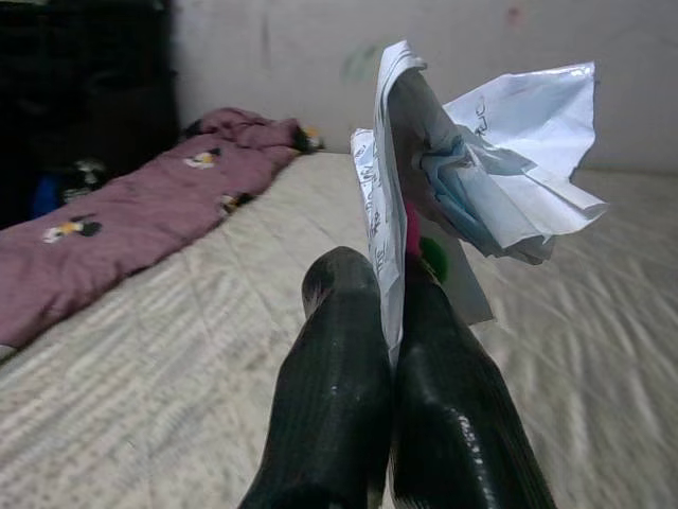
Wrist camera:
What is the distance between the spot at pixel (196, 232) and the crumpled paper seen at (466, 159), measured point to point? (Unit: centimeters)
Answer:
88 centimeters
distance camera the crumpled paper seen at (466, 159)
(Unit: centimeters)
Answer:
10 centimeters
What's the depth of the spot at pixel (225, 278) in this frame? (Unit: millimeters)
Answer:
763 millimeters
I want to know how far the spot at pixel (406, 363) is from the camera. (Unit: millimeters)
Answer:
62 millimeters
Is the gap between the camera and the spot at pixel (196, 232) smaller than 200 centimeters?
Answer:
yes
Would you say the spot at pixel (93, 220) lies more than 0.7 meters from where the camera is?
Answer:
yes
